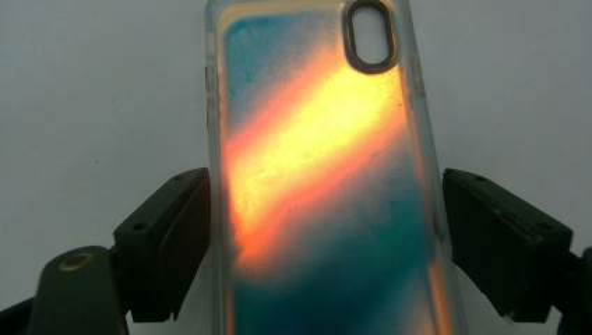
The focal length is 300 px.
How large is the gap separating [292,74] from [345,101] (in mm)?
18

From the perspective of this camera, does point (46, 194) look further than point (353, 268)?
Yes

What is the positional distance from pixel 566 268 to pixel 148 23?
0.16 metres

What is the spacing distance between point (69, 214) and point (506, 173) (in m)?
0.17

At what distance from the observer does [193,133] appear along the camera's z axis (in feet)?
0.32

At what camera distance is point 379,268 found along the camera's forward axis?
0.277ft

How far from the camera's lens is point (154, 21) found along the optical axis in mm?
124

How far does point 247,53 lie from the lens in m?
0.09

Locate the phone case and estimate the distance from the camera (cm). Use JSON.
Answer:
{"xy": [320, 189], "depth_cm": 8.8}

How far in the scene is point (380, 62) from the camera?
9.5cm

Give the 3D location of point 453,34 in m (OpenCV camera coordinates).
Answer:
(0.053, -0.045, 0.102)

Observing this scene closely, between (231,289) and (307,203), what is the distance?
3.2cm

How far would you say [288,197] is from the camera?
0.09 meters

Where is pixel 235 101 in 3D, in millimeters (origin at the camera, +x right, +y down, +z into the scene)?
(-19, -20, 92)

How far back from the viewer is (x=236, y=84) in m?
0.09

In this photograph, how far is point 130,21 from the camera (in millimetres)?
132
